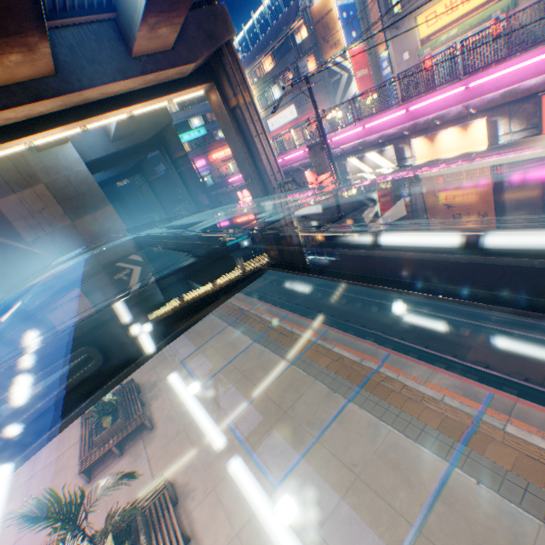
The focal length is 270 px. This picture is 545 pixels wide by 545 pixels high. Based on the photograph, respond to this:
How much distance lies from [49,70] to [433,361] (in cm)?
1877

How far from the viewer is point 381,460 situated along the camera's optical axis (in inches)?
272

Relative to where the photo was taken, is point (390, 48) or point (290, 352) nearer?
point (290, 352)

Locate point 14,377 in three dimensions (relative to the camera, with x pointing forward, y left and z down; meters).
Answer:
(1.84, 1.74, 0.71)

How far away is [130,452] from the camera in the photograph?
10.6 meters

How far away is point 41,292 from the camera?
12906 millimetres

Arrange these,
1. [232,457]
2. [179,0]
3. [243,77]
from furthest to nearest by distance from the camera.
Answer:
1. [243,77]
2. [179,0]
3. [232,457]

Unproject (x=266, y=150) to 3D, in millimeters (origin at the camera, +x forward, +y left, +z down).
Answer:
(17828, 362, -7995)

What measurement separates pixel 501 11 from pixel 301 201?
14.9 m

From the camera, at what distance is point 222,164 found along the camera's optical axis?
49.6 m

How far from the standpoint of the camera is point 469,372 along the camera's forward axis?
908cm

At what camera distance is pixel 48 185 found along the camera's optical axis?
1928 cm

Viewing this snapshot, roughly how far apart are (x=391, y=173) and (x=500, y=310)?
3.16 m

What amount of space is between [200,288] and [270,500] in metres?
7.48

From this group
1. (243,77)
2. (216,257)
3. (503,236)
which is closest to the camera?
(503,236)

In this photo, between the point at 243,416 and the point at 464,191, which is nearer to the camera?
the point at 243,416

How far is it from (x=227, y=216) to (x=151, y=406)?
23.0 meters

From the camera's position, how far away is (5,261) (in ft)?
60.6

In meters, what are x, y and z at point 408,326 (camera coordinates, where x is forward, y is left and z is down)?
(12.09, -6.02, 2.40)

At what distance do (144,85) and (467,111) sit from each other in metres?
14.8

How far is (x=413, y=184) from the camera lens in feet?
13.3

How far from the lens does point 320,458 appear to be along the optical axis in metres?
7.53

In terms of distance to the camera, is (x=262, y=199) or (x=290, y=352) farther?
(x=290, y=352)
